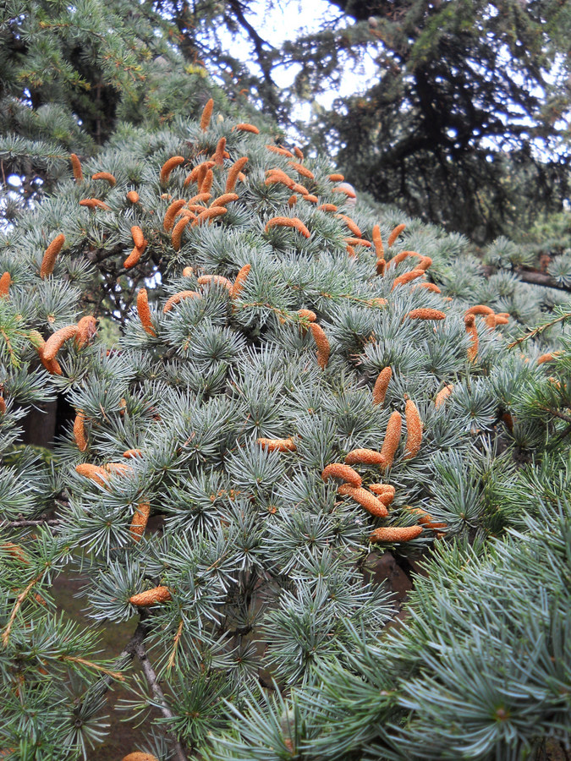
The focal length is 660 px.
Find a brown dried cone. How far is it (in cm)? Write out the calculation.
Pixel: (392, 439)
Edge pixels: (385, 467), (397, 412)
Span in the image = √((397 - 385)² + (467 - 412)²) = 56 px
True span ≈ 5.1 cm
Depth = focal length × true span / span in the image = 660 × 5.1 / 56 = 60.1 cm
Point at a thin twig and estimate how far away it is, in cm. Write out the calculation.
Pixel: (94, 666)
Edge pixels: (62, 655), (124, 678)
Span in the image = √((124 - 62)² + (678 - 655)²) = 66 px
True span ≈ 5.3 cm
Depth = focal length × true span / span in the image = 660 × 5.3 / 66 = 53.0 cm
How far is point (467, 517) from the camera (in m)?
0.56
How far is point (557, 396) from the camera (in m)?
0.56
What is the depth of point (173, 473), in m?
0.61
